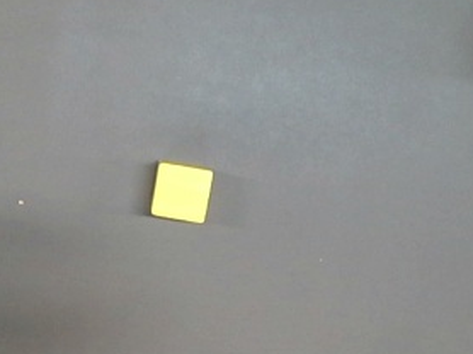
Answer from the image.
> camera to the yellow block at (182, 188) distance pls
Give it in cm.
Roughly 60.1 cm.
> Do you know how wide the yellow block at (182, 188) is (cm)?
Roughly 4.8 cm.
